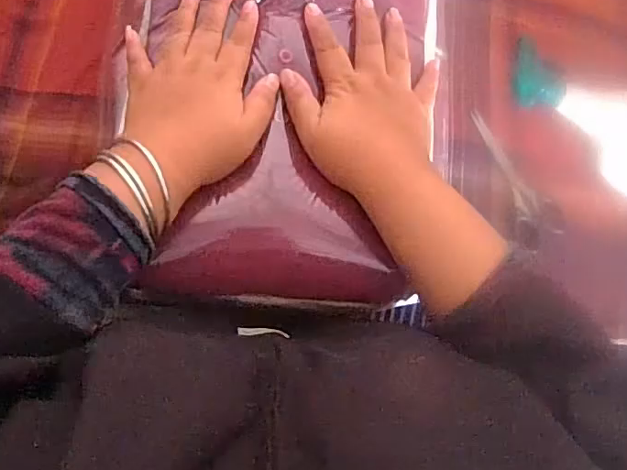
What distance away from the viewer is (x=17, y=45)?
1.465 feet

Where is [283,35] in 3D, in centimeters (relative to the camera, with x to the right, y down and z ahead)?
(-2.2, -15.9, 42.9)

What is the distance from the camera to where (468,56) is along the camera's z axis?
552mm

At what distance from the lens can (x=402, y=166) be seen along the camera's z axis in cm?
38.2

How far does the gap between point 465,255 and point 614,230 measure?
1.028 ft

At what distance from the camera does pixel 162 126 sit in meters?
0.354

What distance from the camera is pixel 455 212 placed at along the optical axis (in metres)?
0.373

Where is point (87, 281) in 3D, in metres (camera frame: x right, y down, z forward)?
(-0.130, 0.027, 0.308)

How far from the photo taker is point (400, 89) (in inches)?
16.10

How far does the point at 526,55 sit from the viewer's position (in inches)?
22.09

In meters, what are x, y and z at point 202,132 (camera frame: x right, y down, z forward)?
(-0.071, -0.066, 0.357)

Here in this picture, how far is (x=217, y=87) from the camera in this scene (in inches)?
14.70

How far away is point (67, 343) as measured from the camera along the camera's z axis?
0.294 m
